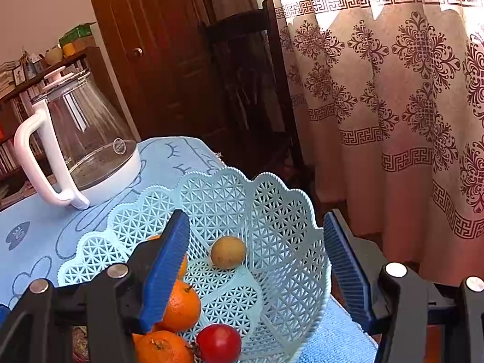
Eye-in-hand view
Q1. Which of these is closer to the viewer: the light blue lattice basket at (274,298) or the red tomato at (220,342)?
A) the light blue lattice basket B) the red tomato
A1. B

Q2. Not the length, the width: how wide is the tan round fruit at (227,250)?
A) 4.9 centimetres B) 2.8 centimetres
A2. B

